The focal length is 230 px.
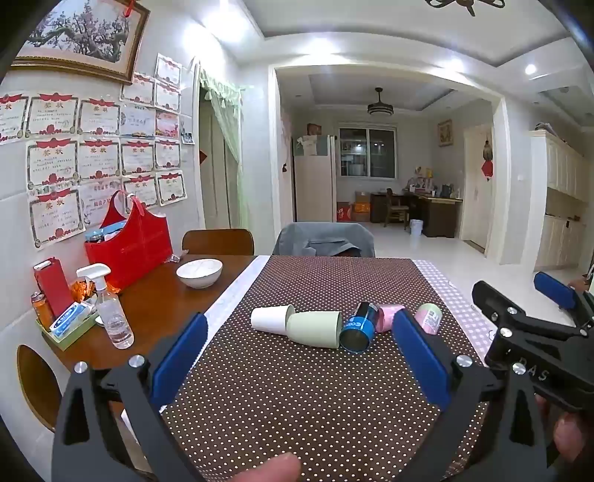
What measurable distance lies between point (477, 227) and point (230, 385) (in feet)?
14.009

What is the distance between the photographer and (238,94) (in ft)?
6.674

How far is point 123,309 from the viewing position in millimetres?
555

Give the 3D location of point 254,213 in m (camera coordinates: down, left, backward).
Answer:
(-0.397, 0.500, -2.530)

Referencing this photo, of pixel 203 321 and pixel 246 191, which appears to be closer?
pixel 203 321

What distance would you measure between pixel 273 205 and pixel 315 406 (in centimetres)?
234.4

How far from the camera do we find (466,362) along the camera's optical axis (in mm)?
62

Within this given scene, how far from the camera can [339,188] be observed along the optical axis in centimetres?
500.1

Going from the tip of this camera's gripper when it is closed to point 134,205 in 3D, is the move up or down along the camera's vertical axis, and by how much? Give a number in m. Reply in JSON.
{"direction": "up", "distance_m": 0.206}

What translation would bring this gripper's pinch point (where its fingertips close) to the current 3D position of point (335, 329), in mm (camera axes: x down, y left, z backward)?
(117, -69, -274)

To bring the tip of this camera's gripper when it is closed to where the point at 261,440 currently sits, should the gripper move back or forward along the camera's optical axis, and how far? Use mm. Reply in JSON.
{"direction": "forward", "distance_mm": 109}

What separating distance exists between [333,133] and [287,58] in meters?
2.747

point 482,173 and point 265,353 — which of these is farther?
point 482,173

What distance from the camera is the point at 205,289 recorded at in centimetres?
69.3

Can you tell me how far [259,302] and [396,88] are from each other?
405.7 centimetres

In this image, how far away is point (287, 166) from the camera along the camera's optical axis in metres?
3.262

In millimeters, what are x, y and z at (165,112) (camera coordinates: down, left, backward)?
(-842, 820, -1047)

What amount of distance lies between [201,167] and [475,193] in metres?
4.257

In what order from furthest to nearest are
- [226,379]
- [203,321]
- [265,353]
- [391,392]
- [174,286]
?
[174,286] > [265,353] > [226,379] > [391,392] > [203,321]

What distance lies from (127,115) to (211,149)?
1.503 m

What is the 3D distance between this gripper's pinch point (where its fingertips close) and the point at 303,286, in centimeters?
58.0

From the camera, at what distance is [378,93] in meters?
3.255

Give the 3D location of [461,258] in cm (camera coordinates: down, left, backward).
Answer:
(14.0, -226.7, -260.3)

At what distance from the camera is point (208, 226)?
2.450 m

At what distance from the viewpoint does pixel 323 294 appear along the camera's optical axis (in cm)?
65.1

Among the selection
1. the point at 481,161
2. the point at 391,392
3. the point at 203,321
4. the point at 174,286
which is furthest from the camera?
the point at 481,161

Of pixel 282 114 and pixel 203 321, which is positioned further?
pixel 282 114
